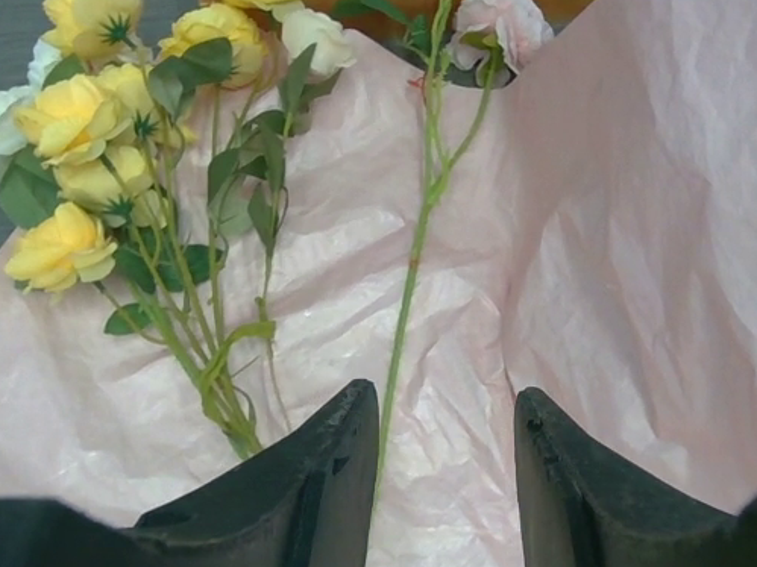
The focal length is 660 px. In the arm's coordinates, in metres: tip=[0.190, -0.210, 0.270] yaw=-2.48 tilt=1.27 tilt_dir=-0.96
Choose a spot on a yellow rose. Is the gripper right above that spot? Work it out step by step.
Yellow rose: pixel (62, 256)
Going straight down, the gripper lands at: (381, 515)
Offset right in the picture: about -0.182 m
Offset up in the picture: about 0.128 m
Picture right, in the arm's axes = (cos(yaw), sin(yaw)) = (cos(-2.48), sin(-2.48)) = (-0.789, -0.614)
Picture up, in the arm's axes = (-sin(yaw), cos(yaw)) = (0.614, -0.789)
Move = offset right * picture right + offset up * picture up = -0.182 * (-0.789, -0.614) + 0.128 * (0.614, -0.789) = (0.222, 0.011) m
Goal = tip + move = (0.190, -0.210) + (0.222, 0.011) = (0.412, -0.199) m
Distance to move = sqrt(0.222^2 + 0.011^2) = 0.222 m
Lined up (within 0.02 m)? 0.222 >= 0.02, so no
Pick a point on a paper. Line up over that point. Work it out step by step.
Paper: pixel (593, 287)
Going straight down, the gripper lands at: (381, 515)
Offset right in the picture: about 0.101 m
Offset up in the picture: about 0.107 m
Picture right, in the arm's axes = (cos(yaw), sin(yaw)) = (cos(-2.48), sin(-2.48)) = (-0.789, -0.614)
Picture up, in the arm's axes = (-sin(yaw), cos(yaw)) = (0.614, -0.789)
Move = offset right * picture right + offset up * picture up = 0.101 * (-0.789, -0.614) + 0.107 * (0.614, -0.789) = (-0.014, -0.146) m
Goal = tip + move = (0.190, -0.210) + (-0.014, -0.146) = (0.176, -0.356) m
Distance to move = sqrt((-0.014)^2 + (-0.146)^2) = 0.147 m
Lined up before moving (within 0.02 m)? 0.147 >= 0.02, so no
